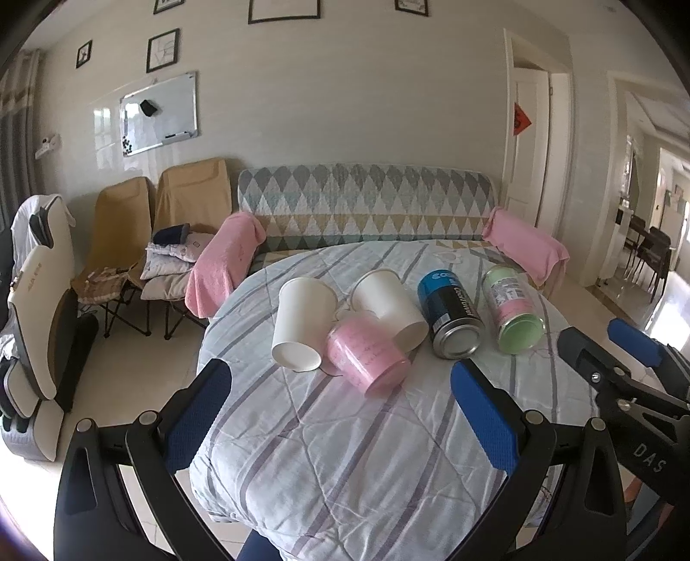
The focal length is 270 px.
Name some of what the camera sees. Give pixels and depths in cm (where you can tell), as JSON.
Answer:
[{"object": "round table", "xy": [345, 453], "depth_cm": 18.8}, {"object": "sofa", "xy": [367, 207], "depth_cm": 137.1}, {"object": "pink cup", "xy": [367, 358], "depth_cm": 22.4}, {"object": "white paper cup", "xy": [302, 324], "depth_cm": 25.9}, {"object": "white chair", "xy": [39, 311]}, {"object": "open doorway", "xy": [647, 225]}]

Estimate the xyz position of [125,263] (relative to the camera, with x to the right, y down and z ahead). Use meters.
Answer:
(-1.375, -0.130, 1.299)

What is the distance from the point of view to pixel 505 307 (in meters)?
0.275

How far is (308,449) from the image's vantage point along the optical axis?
0.191m

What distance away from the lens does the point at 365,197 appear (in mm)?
1359

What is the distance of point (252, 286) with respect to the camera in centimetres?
41.3

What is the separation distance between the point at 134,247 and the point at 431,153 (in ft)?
6.439

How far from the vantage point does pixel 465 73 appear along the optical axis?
1185 millimetres

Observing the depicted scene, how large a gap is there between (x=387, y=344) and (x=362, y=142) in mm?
1444

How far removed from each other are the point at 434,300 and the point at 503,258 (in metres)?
1.251

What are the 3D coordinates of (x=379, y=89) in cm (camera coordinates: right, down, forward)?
(23.3, -112.4, 123.0)

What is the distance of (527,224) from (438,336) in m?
1.418

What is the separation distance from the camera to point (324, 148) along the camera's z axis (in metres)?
1.370

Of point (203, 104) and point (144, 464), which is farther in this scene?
point (203, 104)

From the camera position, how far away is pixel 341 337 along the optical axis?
0.795 feet

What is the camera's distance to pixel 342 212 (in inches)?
53.52

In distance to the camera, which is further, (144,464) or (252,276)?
(252,276)

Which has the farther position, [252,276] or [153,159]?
[153,159]
